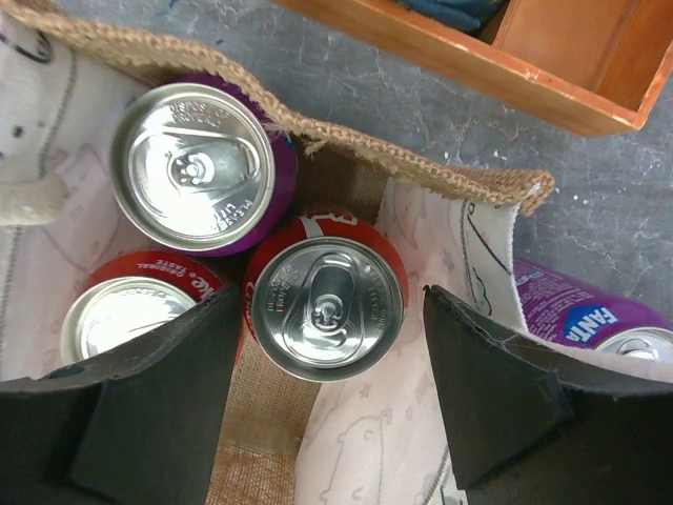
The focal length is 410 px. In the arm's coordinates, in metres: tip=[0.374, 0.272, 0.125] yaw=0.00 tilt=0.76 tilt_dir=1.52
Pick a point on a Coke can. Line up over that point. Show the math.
Coke can: pixel (326, 283)
Spot straight below the gripper: (331, 300)
Error right in the picture ≈ -0.002 m
Error up in the picture ≈ 0.008 m
Picture right, in the arm's axes = (cos(yaw), sin(yaw)) = (cos(0.00), sin(0.00)) = (1.000, 0.000)
Picture up, in the arm's axes = (-sin(yaw), cos(yaw)) = (0.000, 1.000)
Move = error right × picture right + error up × picture up = -0.002 × (1.000, 0.000) + 0.008 × (0.000, 1.000) = (-0.002, 0.008) m
New position = tip + move = (0.374, 0.272) + (-0.002, 0.008) = (0.372, 0.280) m
Length of the move = √((-0.002)² + 0.008²) = 0.008 m
Lined up already (within 0.02 m)? 0.008 < 0.02, so yes
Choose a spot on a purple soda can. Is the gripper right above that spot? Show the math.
Purple soda can: pixel (204, 179)
Spot straight below the gripper: (331, 300)
Error right in the picture ≈ -0.041 m
Error up in the picture ≈ 0.043 m
Picture right, in the arm's axes = (cos(yaw), sin(yaw)) = (cos(0.00), sin(0.00)) = (1.000, 0.000)
Picture up, in the arm's axes = (-sin(yaw), cos(yaw)) = (0.000, 1.000)
Move = error right × picture right + error up × picture up = -0.041 × (1.000, 0.000) + 0.043 × (0.000, 1.000) = (-0.041, 0.043) m
New position = tip + move = (0.374, 0.272) + (-0.041, 0.043) = (0.333, 0.315) m
Length of the move = √((-0.041)² + 0.043²) = 0.059 m
Lined up (within 0.02 m)? 0.059 ≥ 0.02, so no
